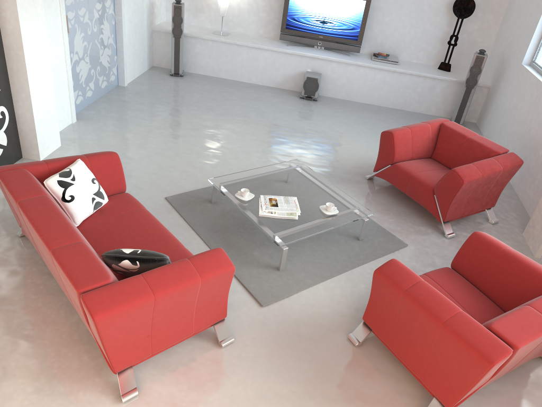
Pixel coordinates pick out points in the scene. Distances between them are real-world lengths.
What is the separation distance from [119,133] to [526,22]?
561 cm

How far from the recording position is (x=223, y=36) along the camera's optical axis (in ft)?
25.6

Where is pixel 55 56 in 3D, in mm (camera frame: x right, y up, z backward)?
(-2382, 1622, -5183)

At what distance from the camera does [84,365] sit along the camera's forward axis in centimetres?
292

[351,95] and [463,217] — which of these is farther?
[351,95]

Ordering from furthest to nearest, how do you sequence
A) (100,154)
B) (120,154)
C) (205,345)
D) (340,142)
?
1. (340,142)
2. (120,154)
3. (100,154)
4. (205,345)

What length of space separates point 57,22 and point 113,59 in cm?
166

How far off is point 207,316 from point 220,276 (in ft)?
1.21

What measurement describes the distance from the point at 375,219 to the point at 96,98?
13.8ft

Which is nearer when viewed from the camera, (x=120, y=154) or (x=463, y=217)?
(x=463, y=217)

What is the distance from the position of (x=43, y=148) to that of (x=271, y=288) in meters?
2.97

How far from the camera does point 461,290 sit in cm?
339

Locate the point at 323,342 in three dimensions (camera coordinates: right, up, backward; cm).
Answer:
(37, -98, -333)

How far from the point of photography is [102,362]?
2.96 m

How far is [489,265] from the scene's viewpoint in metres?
3.40

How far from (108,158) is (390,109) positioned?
206 inches

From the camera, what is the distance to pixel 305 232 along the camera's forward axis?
3.93 m

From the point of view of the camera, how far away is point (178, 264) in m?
2.78

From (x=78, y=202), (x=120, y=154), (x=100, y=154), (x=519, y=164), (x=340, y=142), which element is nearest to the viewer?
(x=78, y=202)

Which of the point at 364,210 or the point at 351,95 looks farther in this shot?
the point at 351,95

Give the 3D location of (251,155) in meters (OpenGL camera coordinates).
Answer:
(-0.24, 0.59, -5.68)

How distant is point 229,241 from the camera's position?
4158 millimetres

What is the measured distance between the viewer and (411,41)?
778 cm
